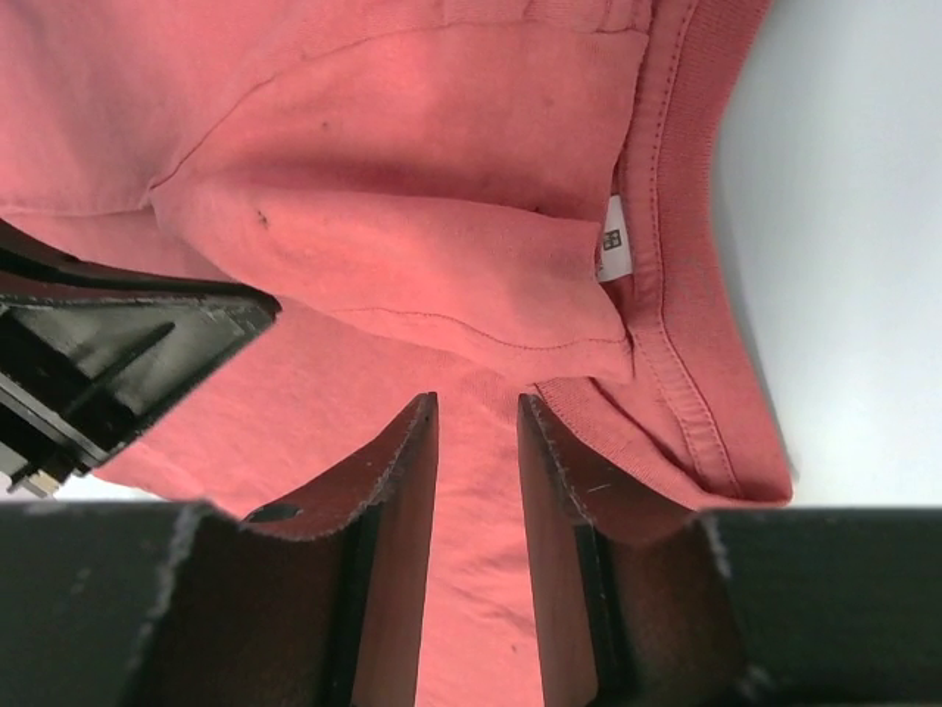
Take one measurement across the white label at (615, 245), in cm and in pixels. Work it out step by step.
Physical size ≈ 2.5 cm
Endpoints: (615, 195), (615, 279)
Size in pixels = 279 - 195 = 84 px
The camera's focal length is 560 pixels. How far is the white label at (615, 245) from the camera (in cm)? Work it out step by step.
Depth = focal length * physical size / size in pixels = 560 * 2.5 / 84 = 16.7 cm
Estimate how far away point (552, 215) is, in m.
0.168
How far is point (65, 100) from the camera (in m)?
0.298
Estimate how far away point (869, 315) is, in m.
0.149
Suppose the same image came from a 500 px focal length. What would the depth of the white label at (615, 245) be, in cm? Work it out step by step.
Depth = focal length * physical size / size in pixels = 500 * 2.5 / 84 = 14.9 cm
